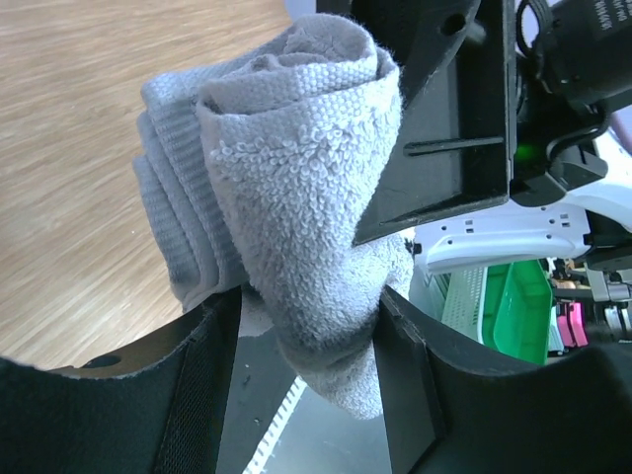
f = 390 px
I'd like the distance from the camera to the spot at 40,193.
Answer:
~30.7 centimetres.
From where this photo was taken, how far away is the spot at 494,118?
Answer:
~14.2 centimetres.
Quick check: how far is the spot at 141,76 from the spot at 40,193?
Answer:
~16.7 centimetres.
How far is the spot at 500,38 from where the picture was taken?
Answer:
~13.7 centimetres.
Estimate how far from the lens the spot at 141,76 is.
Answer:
~40.0 centimetres.
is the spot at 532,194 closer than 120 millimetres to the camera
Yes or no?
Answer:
No.
